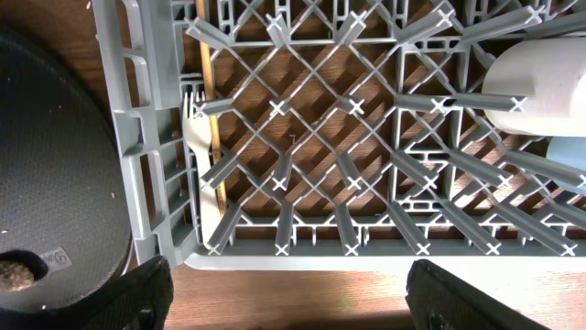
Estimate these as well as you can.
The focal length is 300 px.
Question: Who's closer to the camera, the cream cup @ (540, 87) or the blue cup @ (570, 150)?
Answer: The cream cup.

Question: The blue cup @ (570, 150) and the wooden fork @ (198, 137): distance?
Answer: 32.3cm.

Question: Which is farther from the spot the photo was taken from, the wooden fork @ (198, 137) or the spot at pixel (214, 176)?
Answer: The wooden fork @ (198, 137).

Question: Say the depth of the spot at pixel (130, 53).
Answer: 20.8cm.

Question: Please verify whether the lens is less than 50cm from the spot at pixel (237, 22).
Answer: Yes.

